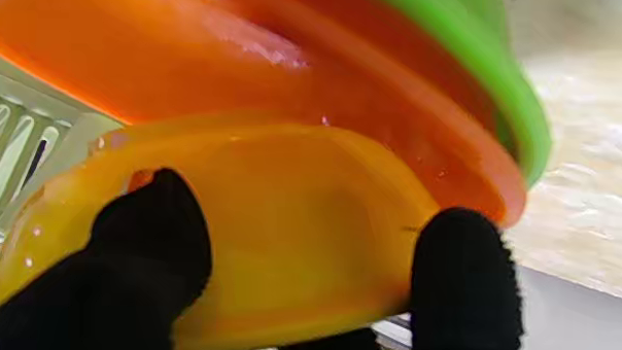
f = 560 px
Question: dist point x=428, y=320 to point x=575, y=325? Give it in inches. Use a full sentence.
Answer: As the crow flies, point x=428, y=320 to point x=575, y=325 is 19.7in.

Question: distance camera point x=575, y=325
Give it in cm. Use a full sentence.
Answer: Point x=575, y=325 lies at roughly 54.3cm from the camera.

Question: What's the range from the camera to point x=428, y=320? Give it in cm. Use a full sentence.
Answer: The distance between the lens and point x=428, y=320 is 10.9cm.

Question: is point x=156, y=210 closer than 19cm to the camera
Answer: Yes

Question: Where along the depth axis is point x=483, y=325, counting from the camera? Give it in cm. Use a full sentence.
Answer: In this image, the depth of point x=483, y=325 is roughly 10.7cm.

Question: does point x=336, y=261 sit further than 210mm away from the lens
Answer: No

